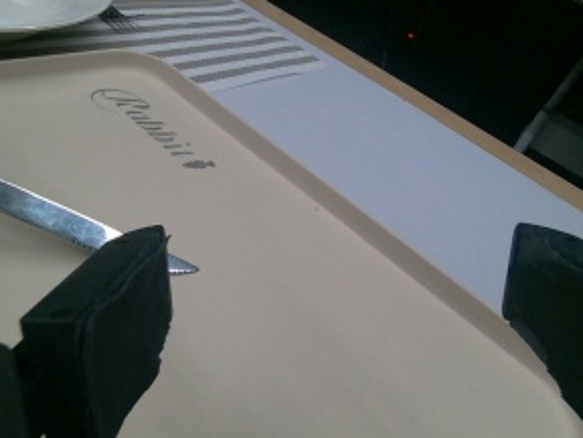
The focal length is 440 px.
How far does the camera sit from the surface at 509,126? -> 161.2 centimeters
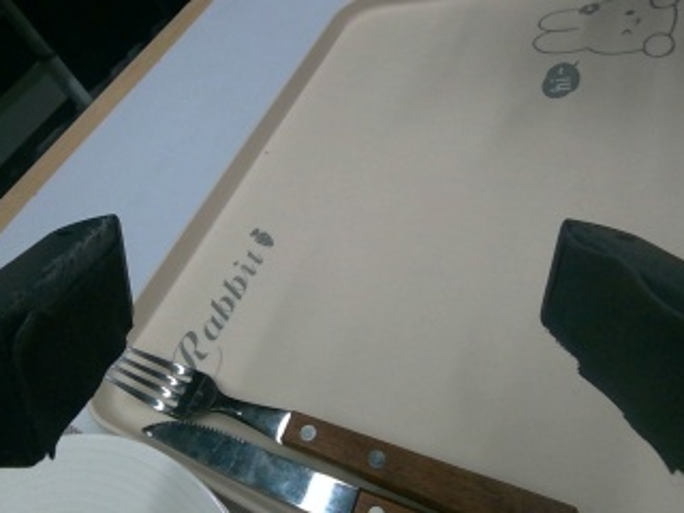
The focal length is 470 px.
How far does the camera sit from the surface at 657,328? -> 7.4 centimeters
